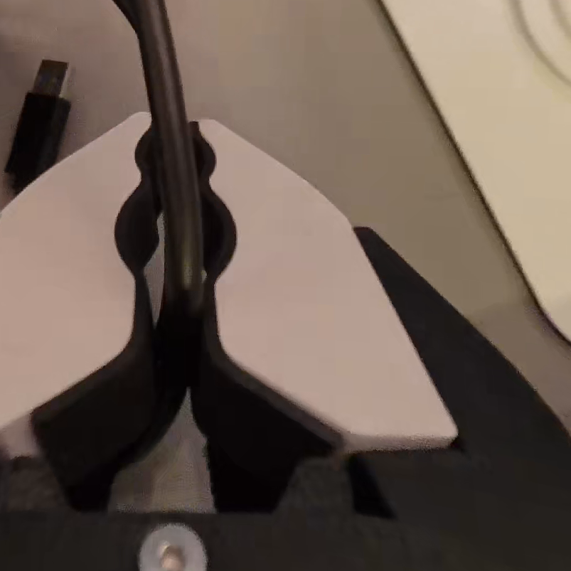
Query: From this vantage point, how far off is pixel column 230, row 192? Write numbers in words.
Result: ten centimetres
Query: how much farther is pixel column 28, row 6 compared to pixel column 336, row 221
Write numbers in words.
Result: seven centimetres
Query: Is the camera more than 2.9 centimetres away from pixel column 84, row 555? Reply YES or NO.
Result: YES
